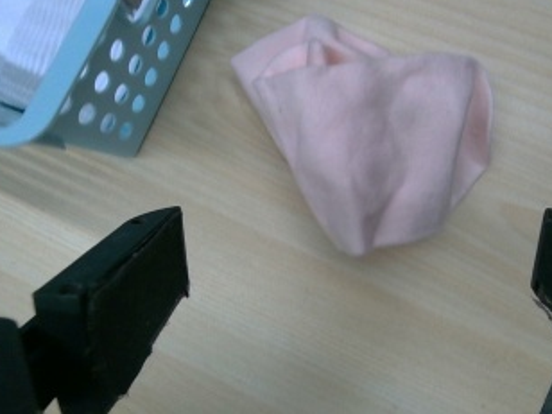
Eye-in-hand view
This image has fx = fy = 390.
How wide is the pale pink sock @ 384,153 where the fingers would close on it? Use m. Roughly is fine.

0.11 m

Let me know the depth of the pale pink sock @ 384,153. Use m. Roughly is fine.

0.18 m

